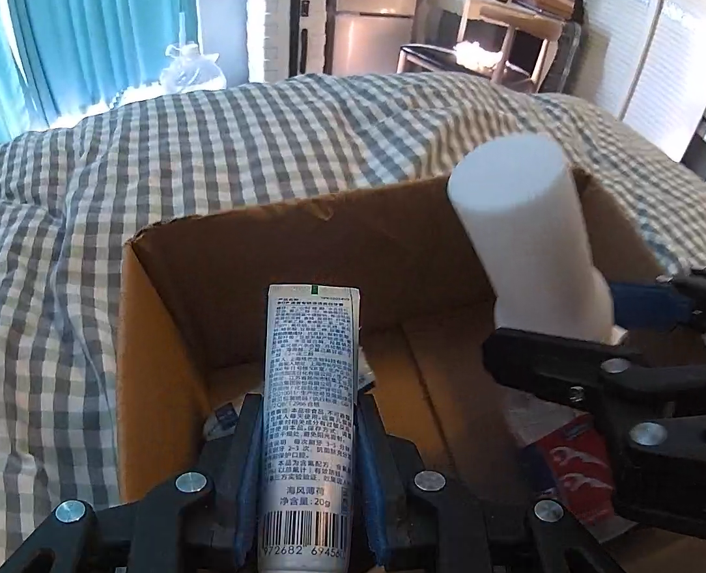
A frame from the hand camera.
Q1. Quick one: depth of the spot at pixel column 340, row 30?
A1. 59.5 in

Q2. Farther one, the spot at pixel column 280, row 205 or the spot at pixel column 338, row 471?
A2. the spot at pixel column 280, row 205

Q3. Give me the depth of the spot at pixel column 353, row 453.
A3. 3.9 in

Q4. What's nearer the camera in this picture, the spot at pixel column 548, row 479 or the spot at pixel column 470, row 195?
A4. the spot at pixel column 470, row 195

